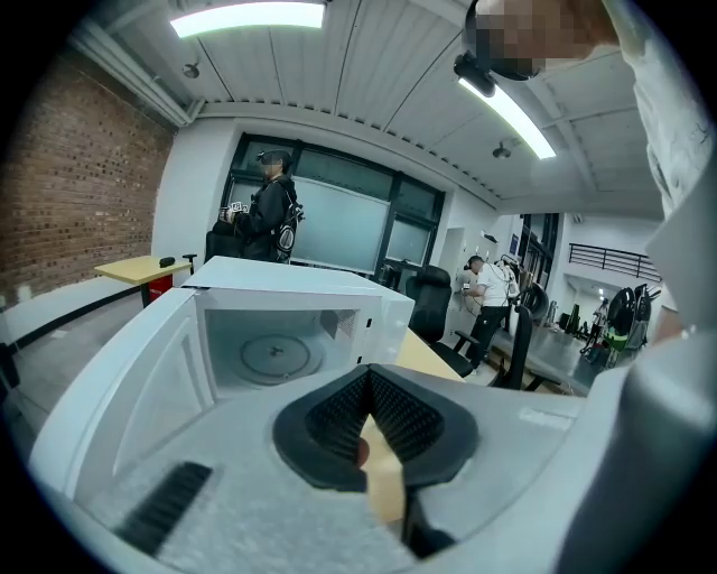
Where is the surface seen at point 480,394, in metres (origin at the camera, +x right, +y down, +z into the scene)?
(0.057, 0.052, 0.064)

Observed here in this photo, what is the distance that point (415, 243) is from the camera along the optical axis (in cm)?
286.4

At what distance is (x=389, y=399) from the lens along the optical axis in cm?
8.3

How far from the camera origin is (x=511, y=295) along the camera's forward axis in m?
1.541

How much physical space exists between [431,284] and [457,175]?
2.240 meters

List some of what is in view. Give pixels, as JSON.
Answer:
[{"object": "glass turntable", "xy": [276, 357]}]

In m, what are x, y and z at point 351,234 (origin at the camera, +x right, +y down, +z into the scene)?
(-0.164, -0.812, 2.594)

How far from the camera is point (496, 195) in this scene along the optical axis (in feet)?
8.225

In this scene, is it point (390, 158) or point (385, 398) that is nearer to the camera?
point (385, 398)

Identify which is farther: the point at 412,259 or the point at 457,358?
the point at 412,259

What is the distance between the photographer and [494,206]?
8.468 feet

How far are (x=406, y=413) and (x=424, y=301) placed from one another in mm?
1411

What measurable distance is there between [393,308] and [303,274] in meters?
0.229

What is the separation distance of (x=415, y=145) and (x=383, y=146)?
50.4 cm

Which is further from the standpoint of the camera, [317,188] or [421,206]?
[421,206]

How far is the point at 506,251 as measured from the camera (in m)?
2.933

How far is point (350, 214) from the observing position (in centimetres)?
252.3

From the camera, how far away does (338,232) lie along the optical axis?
8.352 ft
